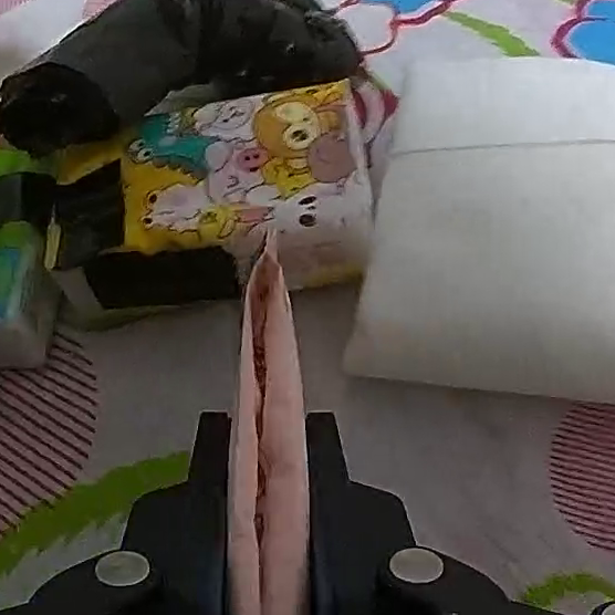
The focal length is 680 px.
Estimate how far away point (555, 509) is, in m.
0.119
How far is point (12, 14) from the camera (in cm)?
28.1
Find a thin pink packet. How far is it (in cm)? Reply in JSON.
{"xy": [270, 486], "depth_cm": 8.9}
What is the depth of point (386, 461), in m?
0.132
